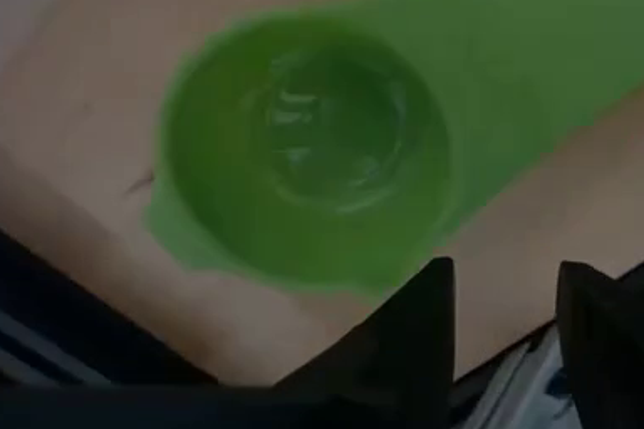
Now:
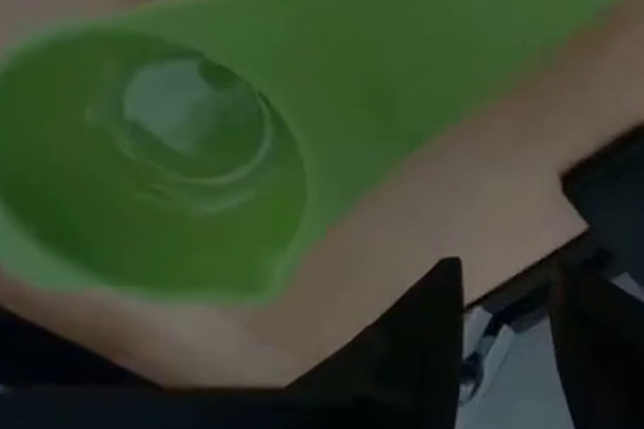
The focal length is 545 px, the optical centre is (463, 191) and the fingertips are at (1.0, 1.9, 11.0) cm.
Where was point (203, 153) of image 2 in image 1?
[343, 153]
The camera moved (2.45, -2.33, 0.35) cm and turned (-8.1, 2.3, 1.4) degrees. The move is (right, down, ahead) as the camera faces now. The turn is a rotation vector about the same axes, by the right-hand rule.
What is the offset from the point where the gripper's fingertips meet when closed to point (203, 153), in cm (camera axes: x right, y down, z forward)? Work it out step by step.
Match in image 1: (343, 153)
Lens distortion: small
Corrected for the turn = (343, 153) rotated by (8.1, -2.3, -1.4) degrees = (315, 77)
Disparity in x = 315 - 203 = 112 px
Pixels from centre = 315 - 463 = -148 px
Depth = (focal length × move right - pixels from centre × move ahead) / disparity = (545 × 2.45 - (-148) × 0.35) / 112 = (1335.25 - (-51.8)) / 112 = 1387.05 / 112 = 12.4 cm
Right of the camera = (x - centre x) × depth / focal length = (203 - 463) × 12.4 / 545 = -5.9 cm
Down from the camera = (y - centre y) × depth / focal length = (153 - 191) × 12.4 / 545 = -0.9 cm
From the fingertips = (right, down, depth) - fingertips = (-5.9, -0.9, 12.4) - (1.0, 1.9, 11.0) = (-6.9, -2.8, 1.4) cm
Would the fingertips close on that exact spot? no
